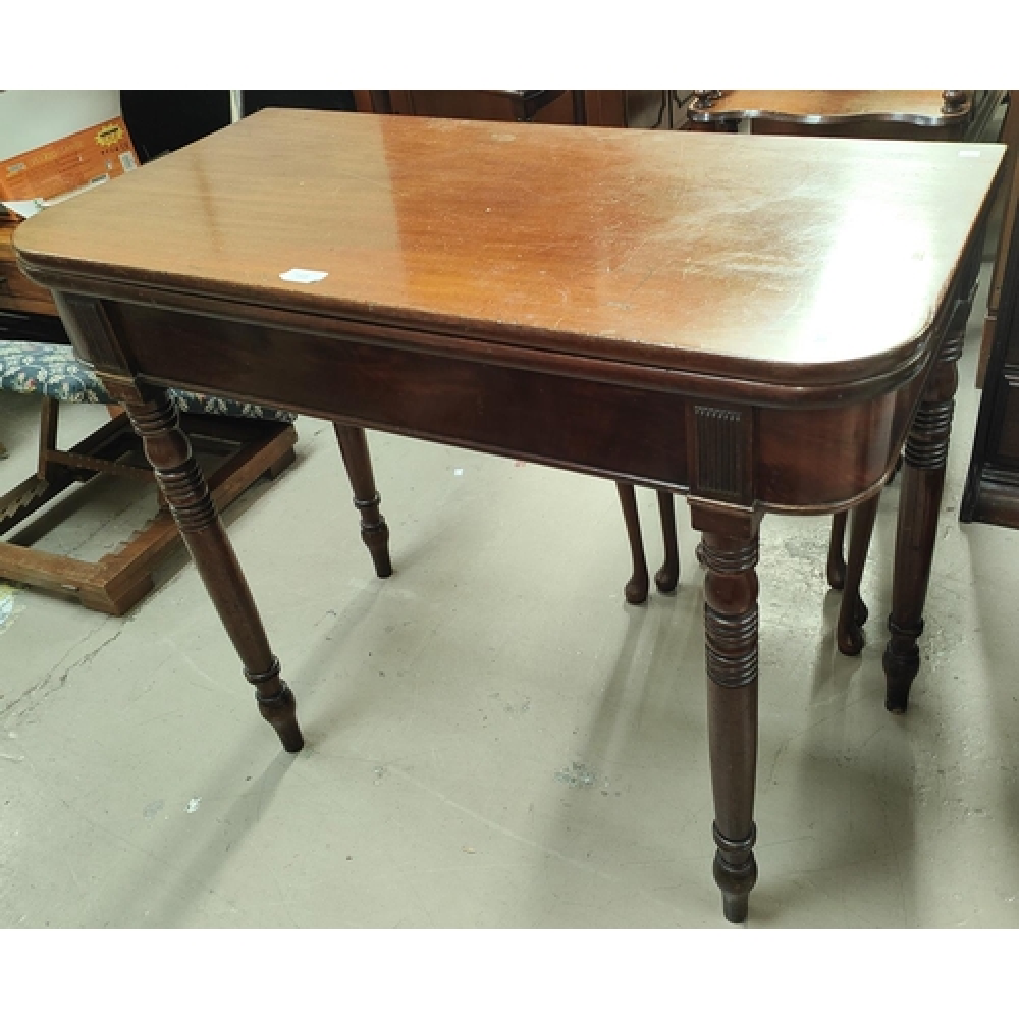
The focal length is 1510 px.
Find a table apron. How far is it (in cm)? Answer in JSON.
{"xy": [516, 404], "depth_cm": 142.9}
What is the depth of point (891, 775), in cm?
186.1
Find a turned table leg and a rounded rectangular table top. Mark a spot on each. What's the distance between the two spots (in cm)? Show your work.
Turned table leg: at (730, 695), depth ~ 149.2 cm
Rounded rectangular table top: at (545, 233), depth ~ 149.5 cm
Gap across the image ~ 49.3 cm
Depth gap = 149.5 - 149.2 = 0.3 cm
Straight-line distance = sqrt(gap across the image**2 + depth gap**2) = sqrt(49.3**2 + 0.3**2) = 49.3 cm
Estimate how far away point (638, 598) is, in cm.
217.2
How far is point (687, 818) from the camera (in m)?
1.849
